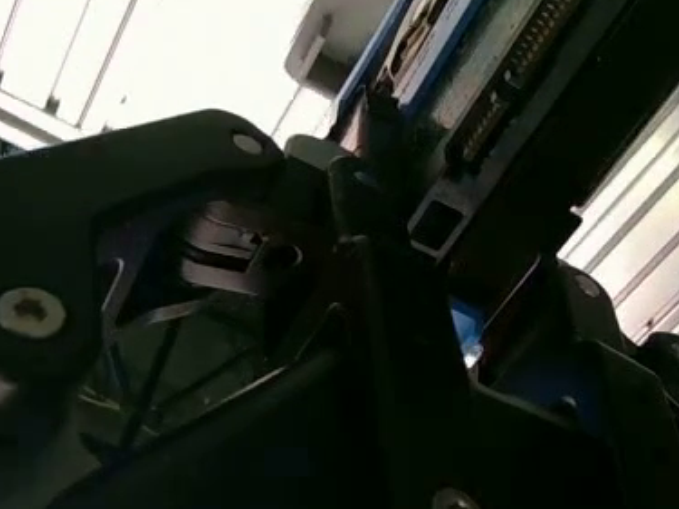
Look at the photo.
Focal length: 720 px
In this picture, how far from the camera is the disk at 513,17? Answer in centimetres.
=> 11.6 cm
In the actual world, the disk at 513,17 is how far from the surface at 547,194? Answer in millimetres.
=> 31 mm
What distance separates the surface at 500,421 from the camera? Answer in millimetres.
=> 85 mm
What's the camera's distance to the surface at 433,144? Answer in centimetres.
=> 12.8 cm
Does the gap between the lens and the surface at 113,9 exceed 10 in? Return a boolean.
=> true
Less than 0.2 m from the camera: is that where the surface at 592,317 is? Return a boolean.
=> true
